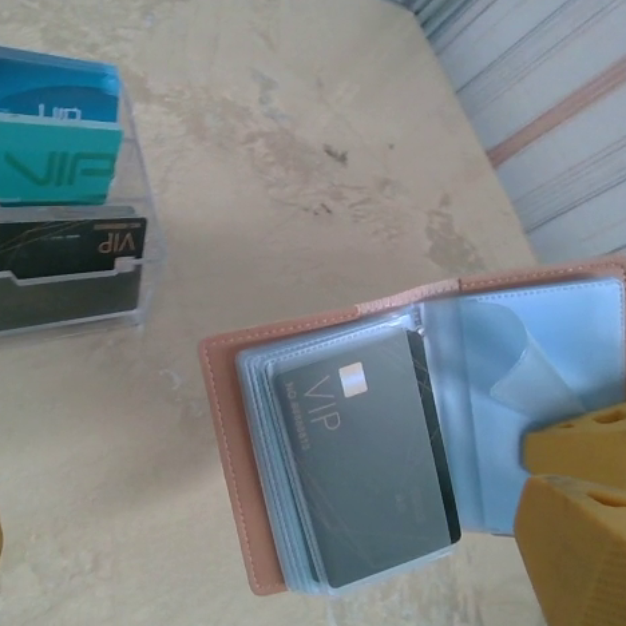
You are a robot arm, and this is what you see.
- If this photo were mirrored horizontally, which would appear on the left, the blue card at x=27, y=83 or the grey VIP credit card at x=367, y=458? Format: JSON
- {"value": "the grey VIP credit card"}
- Sweeping your eyes across this photo in one direction, from which side, right or left, should you start so that the grey VIP credit card at x=367, y=458 is seen before the teal card at x=27, y=163? Format: JSON
- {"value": "right"}
- If the gripper pulled the teal card at x=27, y=163 sideways toward itself, which way would the teal card at x=27, y=163 slide, left or right, from the camera's view? Format: JSON
- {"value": "right"}
- Which of the black card at x=52, y=244 or the blue card at x=27, y=83 sits with a smaller gap to the image's lower border? Format: JSON
- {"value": "the black card"}
